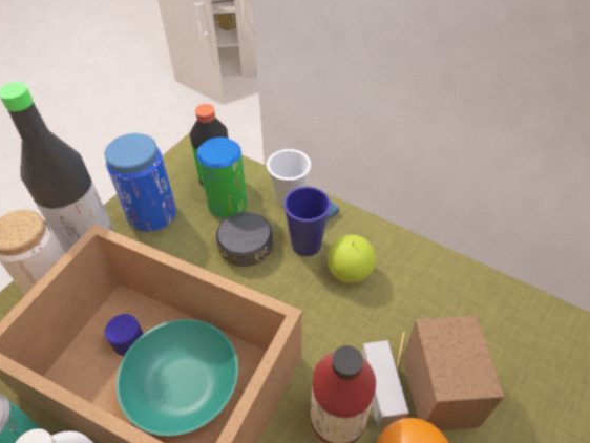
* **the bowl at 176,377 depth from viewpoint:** 0.645 metres
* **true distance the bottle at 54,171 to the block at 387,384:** 0.472 metres
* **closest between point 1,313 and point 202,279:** point 202,279
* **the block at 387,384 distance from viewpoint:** 0.602 metres
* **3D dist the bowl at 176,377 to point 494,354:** 0.415 metres
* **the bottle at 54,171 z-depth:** 0.607 metres
